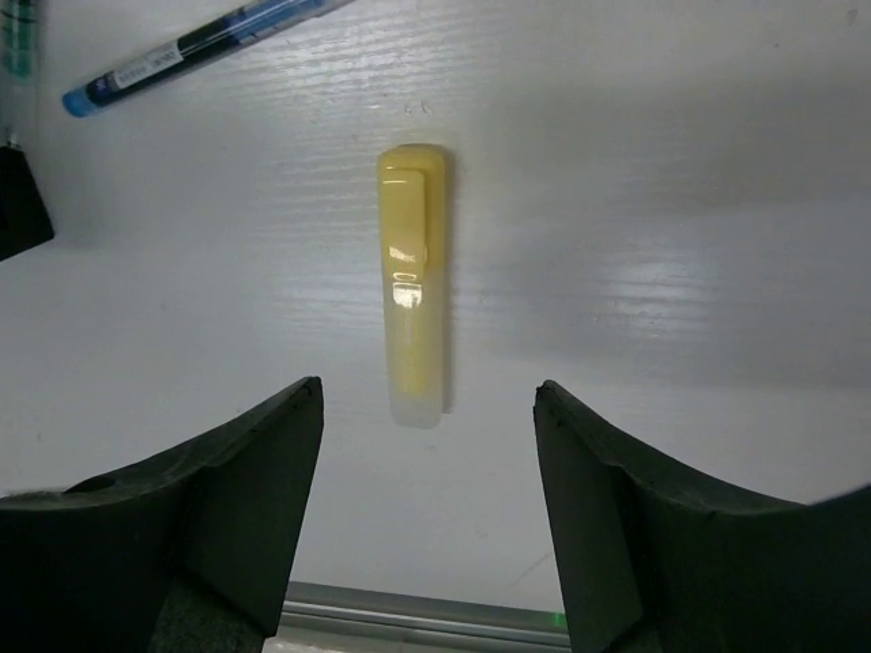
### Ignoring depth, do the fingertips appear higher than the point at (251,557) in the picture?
Yes.

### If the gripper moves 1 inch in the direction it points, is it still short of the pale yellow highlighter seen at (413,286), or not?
yes

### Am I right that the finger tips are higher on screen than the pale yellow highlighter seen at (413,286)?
No.

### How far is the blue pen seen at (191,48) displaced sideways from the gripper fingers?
Roughly 3 inches to the left.

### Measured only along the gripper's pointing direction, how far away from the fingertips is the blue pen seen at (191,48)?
Roughly 4 inches ahead of the tips.

